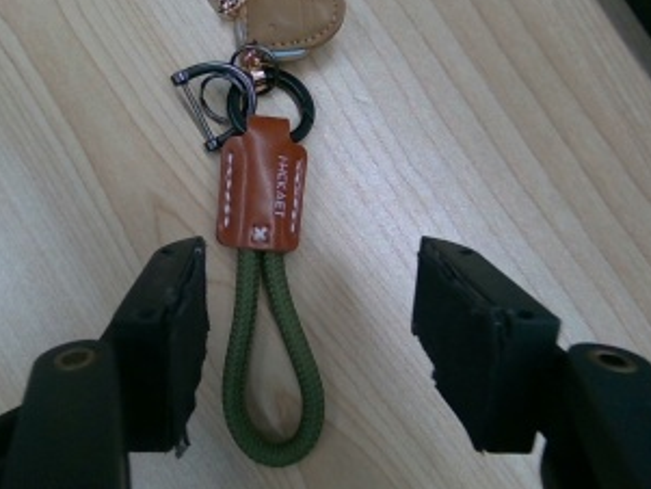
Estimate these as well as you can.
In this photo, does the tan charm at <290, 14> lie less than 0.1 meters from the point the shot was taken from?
no

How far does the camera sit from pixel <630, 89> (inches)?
6.4 inches

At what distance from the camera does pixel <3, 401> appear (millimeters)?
138 millimeters

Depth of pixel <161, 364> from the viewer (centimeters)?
7.0 centimeters

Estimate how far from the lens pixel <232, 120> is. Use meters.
0.142 meters

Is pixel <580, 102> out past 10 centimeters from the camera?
yes

